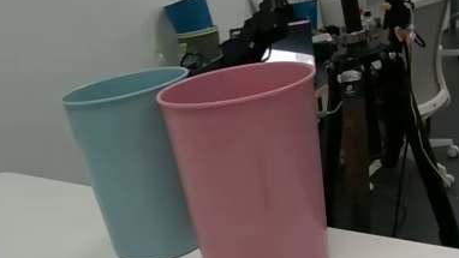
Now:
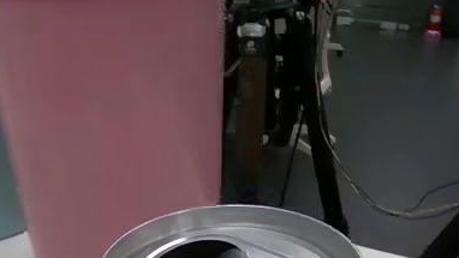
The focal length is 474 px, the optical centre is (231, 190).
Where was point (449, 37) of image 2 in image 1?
out of view
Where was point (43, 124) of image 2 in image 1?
[210, 180]
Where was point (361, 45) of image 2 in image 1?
out of view
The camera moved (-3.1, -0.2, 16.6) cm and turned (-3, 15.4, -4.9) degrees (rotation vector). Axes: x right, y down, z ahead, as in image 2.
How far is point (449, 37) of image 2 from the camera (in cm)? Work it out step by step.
Match in image 1: out of view, so can't triangulate
Depth ≈ 597.6 cm
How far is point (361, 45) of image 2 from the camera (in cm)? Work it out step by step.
Match in image 1: out of view, so can't triangulate
Depth ≈ 549.0 cm
